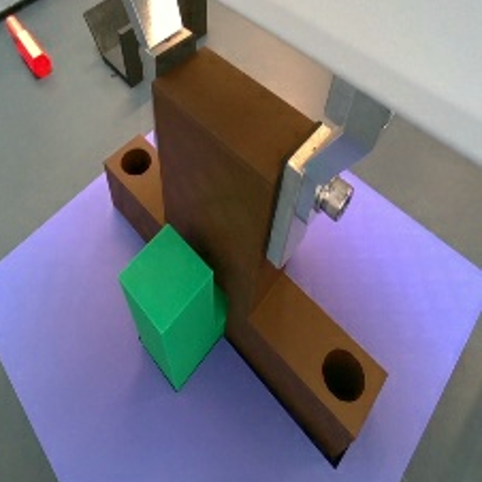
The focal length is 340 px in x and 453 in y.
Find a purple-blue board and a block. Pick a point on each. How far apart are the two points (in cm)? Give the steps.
Purple-blue board: at (116, 434), depth ≈ 16.9 cm
Block: at (178, 310), depth ≈ 13.6 cm
Gap in the image plane ≈ 6.2 cm
Depth gap = 16.9 - 13.6 = 3.3 cm
Distance = sqrt(gap in the image plane^2 + depth gap^2) = sqrt(6.2^2 + 3.3^2) = 7.0 cm
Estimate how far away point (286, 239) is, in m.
0.128
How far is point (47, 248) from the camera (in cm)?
22.1
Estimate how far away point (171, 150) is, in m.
0.152
